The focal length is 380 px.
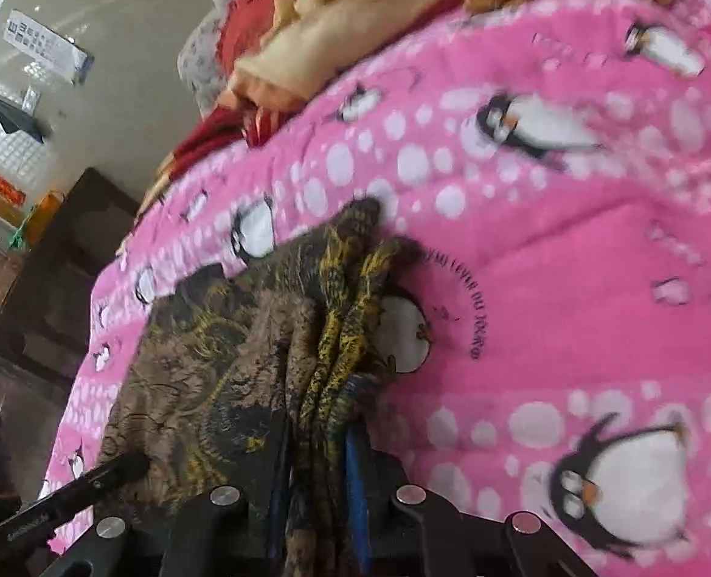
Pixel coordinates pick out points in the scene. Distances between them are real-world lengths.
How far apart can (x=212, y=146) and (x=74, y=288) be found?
5.504 ft

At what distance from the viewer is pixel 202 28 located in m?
0.745

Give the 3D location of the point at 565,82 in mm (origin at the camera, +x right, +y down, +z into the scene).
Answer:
(106, -104, 144)

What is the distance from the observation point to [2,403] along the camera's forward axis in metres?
1.397

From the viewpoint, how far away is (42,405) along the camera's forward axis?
165.1 centimetres

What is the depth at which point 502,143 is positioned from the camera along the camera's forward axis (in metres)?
0.136

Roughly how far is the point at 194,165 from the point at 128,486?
1.073 feet

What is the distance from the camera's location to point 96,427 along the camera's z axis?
0.308m

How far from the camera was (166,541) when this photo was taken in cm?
5.3

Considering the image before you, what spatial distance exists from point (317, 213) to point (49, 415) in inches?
98.79

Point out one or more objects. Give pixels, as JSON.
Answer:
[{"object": "garment", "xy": [224, 383]}]

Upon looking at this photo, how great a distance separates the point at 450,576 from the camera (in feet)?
0.161

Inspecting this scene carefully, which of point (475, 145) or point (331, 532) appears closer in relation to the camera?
point (331, 532)

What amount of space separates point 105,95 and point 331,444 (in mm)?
1648

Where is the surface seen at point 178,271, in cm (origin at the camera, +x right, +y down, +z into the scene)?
(-15.8, -1.8, 31.1)

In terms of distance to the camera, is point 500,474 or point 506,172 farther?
point 506,172

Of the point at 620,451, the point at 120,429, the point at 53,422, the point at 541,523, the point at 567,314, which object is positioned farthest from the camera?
the point at 53,422

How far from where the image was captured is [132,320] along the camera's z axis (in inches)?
14.24
